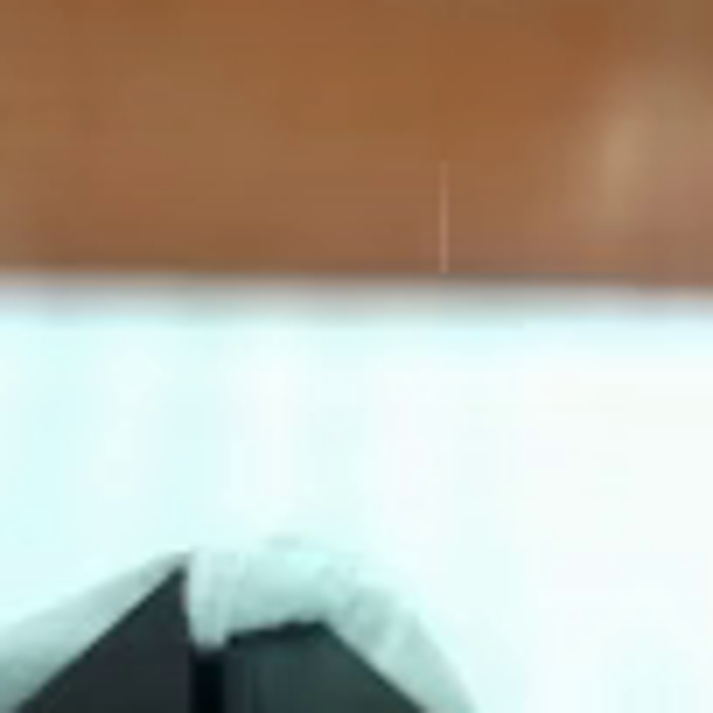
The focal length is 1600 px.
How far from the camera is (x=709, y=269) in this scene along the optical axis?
94.4 centimetres

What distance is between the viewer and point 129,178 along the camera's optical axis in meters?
1.001

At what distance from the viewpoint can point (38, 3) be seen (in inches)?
45.36

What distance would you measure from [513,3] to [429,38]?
0.229 ft

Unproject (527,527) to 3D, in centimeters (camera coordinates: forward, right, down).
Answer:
(80.7, 8.4, 8.4)

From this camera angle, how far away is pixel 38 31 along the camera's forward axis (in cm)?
112.3

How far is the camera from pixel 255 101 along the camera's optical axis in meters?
1.058

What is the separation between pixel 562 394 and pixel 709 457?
0.080 m

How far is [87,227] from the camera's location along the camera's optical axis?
969mm

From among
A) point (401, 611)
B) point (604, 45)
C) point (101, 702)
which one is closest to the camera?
point (101, 702)

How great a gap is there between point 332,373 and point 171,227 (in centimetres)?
16.8

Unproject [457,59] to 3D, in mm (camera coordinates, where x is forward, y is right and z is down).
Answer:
(1083, 68, -200)

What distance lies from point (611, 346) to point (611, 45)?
287mm

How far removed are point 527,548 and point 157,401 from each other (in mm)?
208

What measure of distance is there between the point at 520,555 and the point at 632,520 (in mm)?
60

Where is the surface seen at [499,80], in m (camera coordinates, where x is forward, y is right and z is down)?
(1.068, 0.094, -0.183)

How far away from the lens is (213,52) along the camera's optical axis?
1.101 meters

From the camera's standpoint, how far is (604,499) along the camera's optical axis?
2.689ft

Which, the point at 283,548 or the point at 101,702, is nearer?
the point at 101,702

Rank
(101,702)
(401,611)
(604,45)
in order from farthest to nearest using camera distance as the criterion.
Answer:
1. (604,45)
2. (401,611)
3. (101,702)

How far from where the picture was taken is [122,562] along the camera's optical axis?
0.786m

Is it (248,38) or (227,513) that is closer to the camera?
(227,513)

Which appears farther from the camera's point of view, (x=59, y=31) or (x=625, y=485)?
(x=59, y=31)
